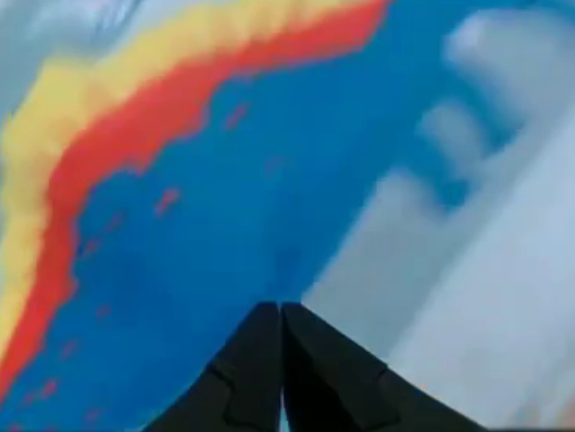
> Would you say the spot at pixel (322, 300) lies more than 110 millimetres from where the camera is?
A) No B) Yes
B) Yes
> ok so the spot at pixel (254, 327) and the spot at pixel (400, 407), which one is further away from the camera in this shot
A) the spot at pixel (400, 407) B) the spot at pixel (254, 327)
B) the spot at pixel (254, 327)
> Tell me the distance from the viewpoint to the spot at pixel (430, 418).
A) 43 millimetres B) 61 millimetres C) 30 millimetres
B) 61 millimetres
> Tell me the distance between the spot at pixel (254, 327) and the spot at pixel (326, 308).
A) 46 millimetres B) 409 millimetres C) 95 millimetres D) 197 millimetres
C) 95 millimetres
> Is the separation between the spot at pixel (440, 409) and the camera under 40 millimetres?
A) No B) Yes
A) No
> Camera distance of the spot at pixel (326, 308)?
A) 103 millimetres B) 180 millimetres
B) 180 millimetres
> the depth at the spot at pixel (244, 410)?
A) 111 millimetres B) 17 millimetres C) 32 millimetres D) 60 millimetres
D) 60 millimetres
